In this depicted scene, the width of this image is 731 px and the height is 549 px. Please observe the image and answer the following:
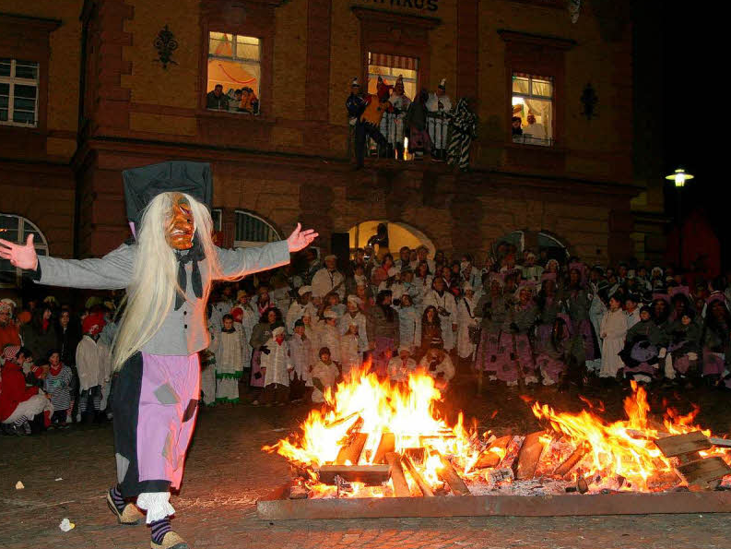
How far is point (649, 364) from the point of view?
1432 centimetres

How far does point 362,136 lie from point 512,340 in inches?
291

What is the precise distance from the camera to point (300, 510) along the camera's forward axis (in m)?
5.98

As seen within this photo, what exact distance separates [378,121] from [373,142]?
1.76ft

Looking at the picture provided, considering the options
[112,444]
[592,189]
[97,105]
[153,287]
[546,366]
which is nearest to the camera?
[153,287]

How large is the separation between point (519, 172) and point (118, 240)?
32.3 feet

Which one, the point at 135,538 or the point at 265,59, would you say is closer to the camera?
the point at 135,538

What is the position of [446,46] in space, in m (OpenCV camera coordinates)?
(2.01, -5.64, 22.32)

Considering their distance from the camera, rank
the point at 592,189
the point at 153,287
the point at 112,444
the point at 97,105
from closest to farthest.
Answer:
the point at 153,287 → the point at 112,444 → the point at 97,105 → the point at 592,189

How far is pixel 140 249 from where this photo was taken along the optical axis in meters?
5.68

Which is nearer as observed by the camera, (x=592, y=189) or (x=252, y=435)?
(x=252, y=435)

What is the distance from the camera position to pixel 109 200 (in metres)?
19.4

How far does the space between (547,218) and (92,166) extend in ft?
36.4

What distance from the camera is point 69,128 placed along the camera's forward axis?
73.7 feet

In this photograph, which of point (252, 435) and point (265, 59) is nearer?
point (252, 435)

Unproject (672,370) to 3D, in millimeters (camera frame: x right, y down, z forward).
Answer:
(4915, 1535, 14433)

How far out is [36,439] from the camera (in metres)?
10.8

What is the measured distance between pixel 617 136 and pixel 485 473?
19.0 meters

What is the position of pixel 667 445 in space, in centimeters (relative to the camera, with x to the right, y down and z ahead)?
(216, 122, 645)

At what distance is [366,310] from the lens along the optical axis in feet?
49.9

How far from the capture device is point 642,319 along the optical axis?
1459cm

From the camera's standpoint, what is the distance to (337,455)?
22.3 feet

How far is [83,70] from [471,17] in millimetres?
9802
